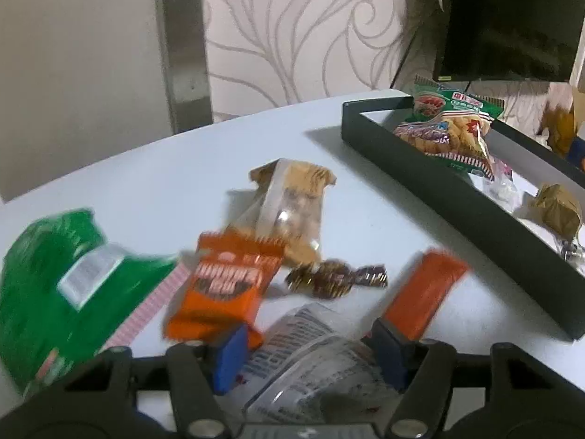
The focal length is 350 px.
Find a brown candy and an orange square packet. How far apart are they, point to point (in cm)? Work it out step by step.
Brown candy: at (327, 278), depth ≈ 19.5 cm
Orange square packet: at (237, 268), depth ≈ 18.8 cm
Difference across the image ≈ 5.0 cm
Depth difference = 19.5 - 18.8 = 0.7 cm
Distance = √(difference across the image² + depth difference²) = √(5.0² + 0.7²) = 5.0 cm
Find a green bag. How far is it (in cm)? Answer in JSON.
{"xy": [68, 287], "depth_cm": 12.6}
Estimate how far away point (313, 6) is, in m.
0.461
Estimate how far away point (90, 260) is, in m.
0.137
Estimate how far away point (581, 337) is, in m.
0.168
